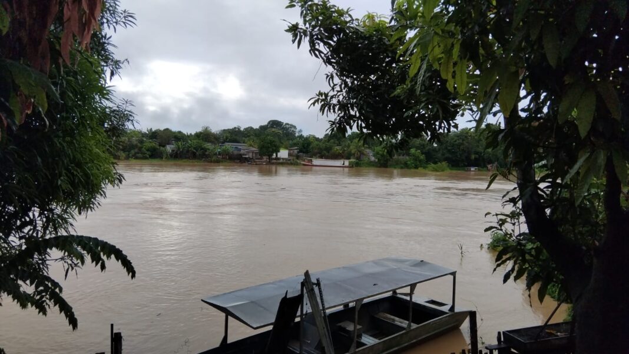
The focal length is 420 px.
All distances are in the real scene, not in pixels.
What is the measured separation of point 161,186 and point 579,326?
25431 millimetres

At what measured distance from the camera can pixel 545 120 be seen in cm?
180

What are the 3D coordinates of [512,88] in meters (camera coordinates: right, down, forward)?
(0.58, -0.26, 1.24)

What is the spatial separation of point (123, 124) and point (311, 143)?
5014cm

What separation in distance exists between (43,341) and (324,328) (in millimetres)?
4803

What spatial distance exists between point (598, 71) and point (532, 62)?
29 cm

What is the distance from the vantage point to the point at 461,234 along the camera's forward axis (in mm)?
14289

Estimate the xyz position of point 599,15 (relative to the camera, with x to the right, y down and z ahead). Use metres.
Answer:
(0.88, -0.49, 1.30)

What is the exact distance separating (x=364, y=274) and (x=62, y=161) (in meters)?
3.57

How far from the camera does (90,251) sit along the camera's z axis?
340 cm

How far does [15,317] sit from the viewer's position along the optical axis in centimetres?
674

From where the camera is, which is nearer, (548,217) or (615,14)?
(615,14)

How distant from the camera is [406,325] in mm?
5535

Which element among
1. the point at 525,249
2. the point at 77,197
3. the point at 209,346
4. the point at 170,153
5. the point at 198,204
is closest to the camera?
the point at 525,249

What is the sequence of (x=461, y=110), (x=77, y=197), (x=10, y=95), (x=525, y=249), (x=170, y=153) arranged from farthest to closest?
1. (x=170, y=153)
2. (x=77, y=197)
3. (x=461, y=110)
4. (x=525, y=249)
5. (x=10, y=95)

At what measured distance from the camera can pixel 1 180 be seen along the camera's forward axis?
3115mm

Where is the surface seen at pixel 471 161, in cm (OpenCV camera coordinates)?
(1915, -183, 5175)

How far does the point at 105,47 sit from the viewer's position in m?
4.83

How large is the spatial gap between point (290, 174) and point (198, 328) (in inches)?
1257

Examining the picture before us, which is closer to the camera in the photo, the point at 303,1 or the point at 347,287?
the point at 303,1

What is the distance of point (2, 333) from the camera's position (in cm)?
624

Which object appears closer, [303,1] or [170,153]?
[303,1]

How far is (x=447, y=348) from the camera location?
19.1ft
